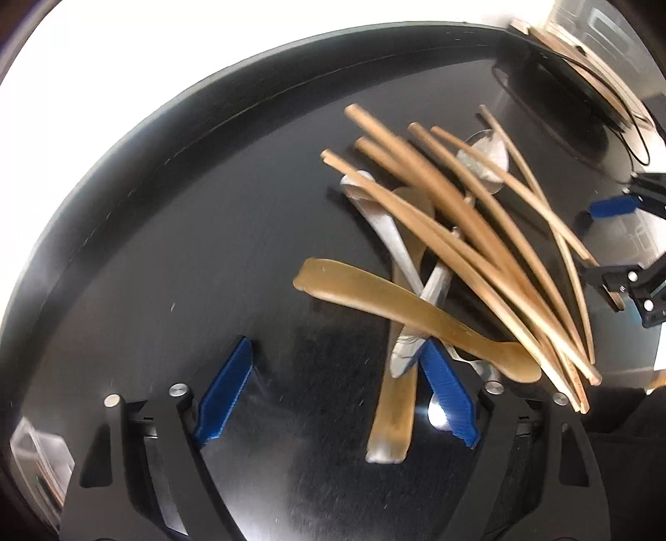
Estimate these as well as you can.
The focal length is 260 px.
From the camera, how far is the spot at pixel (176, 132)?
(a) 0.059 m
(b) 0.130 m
(b)
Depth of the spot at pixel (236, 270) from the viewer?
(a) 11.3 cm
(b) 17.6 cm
(a)
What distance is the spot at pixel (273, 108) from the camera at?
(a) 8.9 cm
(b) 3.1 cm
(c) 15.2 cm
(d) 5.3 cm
(c)
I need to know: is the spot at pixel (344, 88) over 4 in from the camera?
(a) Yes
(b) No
(a)
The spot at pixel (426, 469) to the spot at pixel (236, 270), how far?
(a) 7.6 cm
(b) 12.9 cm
(b)
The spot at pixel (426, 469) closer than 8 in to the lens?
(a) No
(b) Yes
(b)
